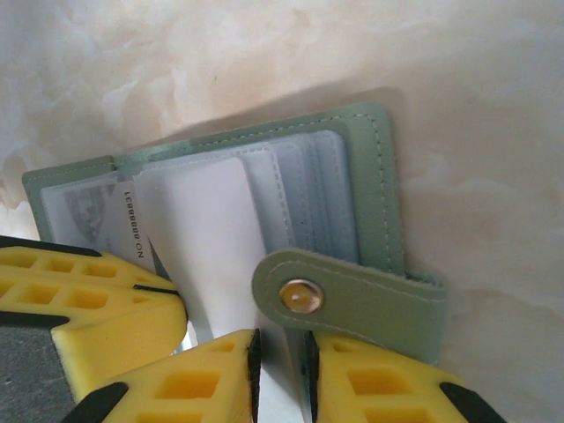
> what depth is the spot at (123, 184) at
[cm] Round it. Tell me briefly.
Roughly 12 centimetres from the viewpoint.
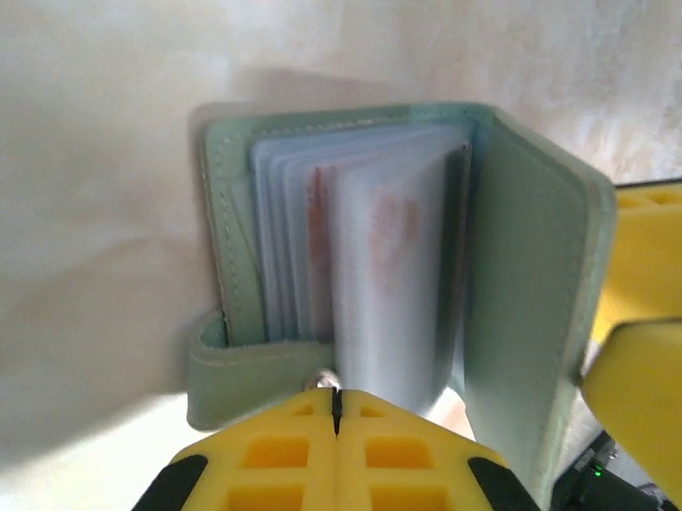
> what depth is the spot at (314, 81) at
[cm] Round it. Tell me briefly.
Roughly 9 centimetres from the viewpoint.
